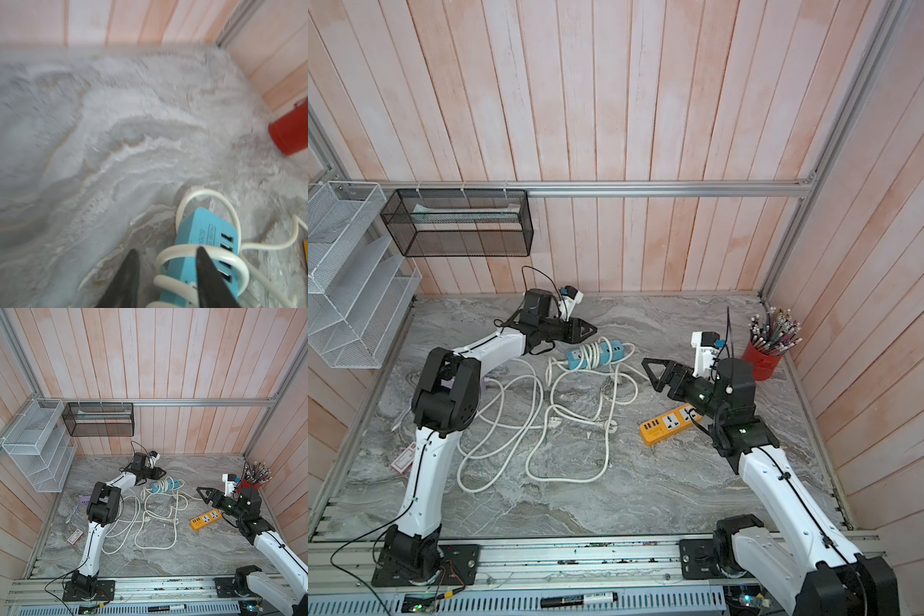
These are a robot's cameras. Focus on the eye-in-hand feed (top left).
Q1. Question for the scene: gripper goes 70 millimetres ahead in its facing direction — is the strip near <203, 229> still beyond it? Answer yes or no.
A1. no

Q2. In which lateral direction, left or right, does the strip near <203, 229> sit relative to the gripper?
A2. right

